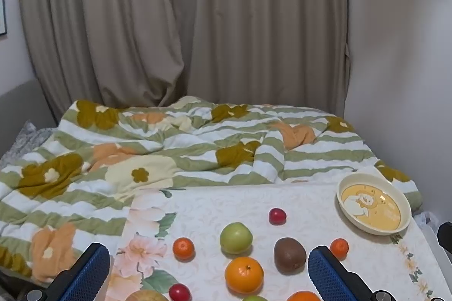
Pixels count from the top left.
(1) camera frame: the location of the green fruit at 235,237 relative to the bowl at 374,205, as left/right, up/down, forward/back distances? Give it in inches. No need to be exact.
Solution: Left 13 in, down 1 in, back 3 in
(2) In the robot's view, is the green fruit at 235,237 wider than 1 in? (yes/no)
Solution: Yes
